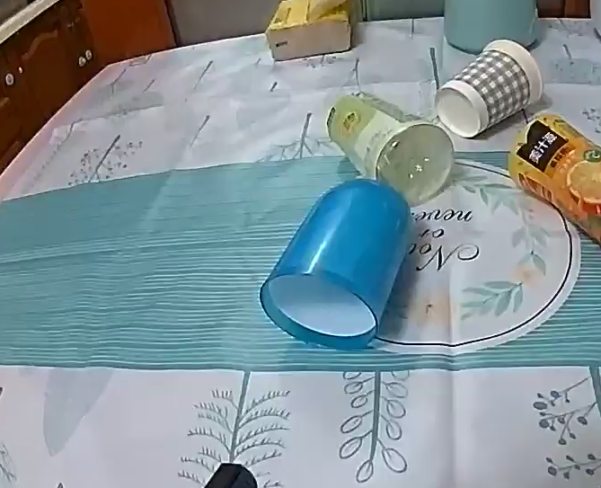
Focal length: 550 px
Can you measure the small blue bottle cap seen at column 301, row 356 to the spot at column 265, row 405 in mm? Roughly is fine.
Not in frame.
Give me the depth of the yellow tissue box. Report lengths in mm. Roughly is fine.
653
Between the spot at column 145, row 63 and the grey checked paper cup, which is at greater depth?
spot at column 145, row 63
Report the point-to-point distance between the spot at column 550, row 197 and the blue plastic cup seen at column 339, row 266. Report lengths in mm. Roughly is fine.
172
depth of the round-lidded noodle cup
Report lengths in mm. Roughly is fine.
Not in view.
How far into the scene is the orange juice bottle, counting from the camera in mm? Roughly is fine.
327
